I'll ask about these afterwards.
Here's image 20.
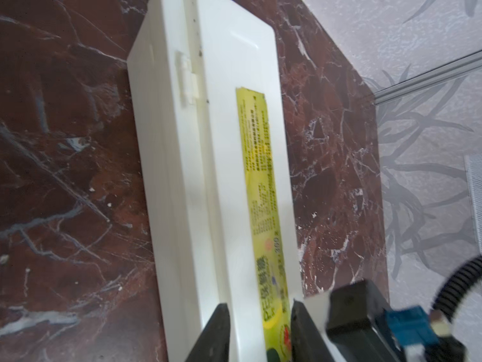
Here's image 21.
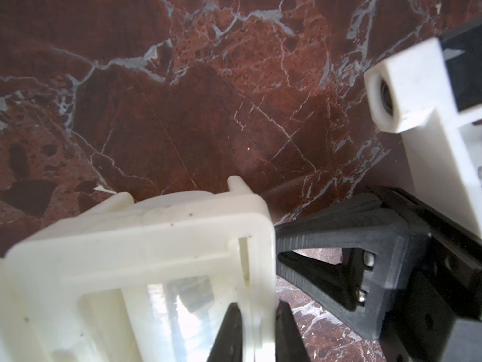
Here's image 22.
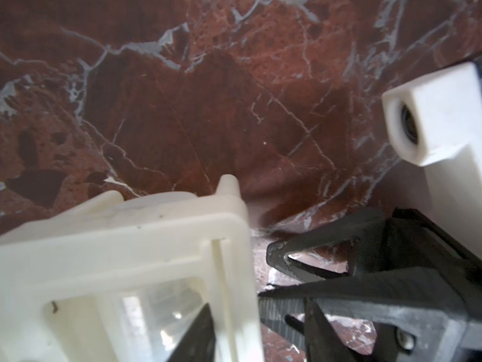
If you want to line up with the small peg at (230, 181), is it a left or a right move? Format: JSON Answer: {"estimate": "left"}
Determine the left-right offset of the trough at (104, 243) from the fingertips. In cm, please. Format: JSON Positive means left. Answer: {"left_cm": 5.1}
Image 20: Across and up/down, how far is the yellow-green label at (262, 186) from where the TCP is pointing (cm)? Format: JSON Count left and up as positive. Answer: {"left_cm": -0.1, "up_cm": 1.8}
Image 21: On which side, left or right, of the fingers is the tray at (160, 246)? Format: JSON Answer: {"estimate": "left"}
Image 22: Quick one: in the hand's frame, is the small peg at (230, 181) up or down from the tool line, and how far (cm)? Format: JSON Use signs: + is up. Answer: {"up_cm": 2.8}
